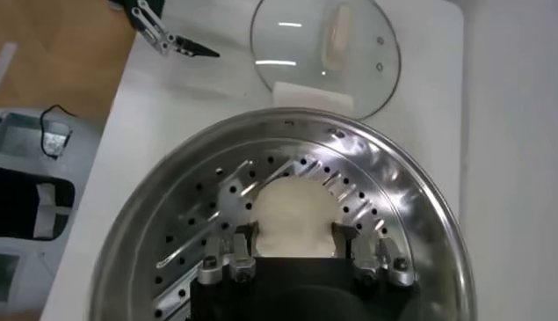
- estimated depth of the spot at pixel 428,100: 0.545 m
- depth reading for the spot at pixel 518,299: 0.391 m
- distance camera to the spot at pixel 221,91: 0.465 m
